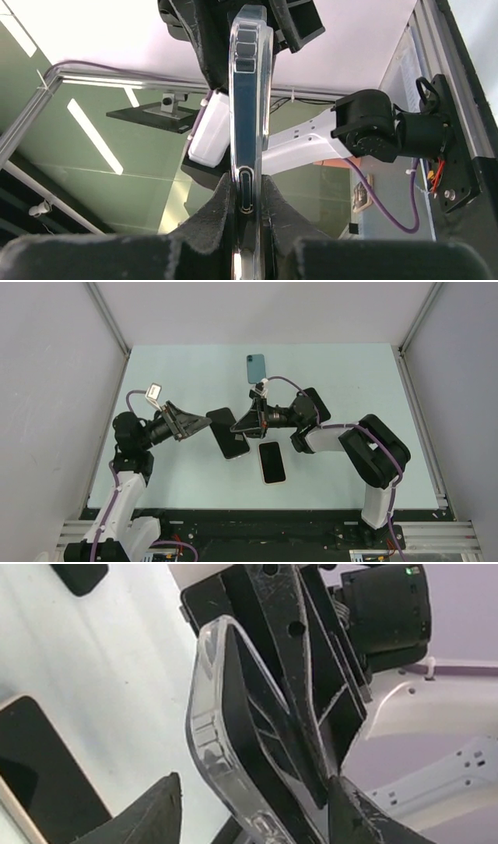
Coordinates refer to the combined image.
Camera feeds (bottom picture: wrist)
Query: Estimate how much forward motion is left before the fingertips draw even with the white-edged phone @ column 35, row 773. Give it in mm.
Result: 137 millimetres or so.
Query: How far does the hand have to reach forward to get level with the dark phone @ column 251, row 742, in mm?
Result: 8 millimetres ahead.
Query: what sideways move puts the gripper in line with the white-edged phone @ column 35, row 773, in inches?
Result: Estimate: 6.5 inches to the left.
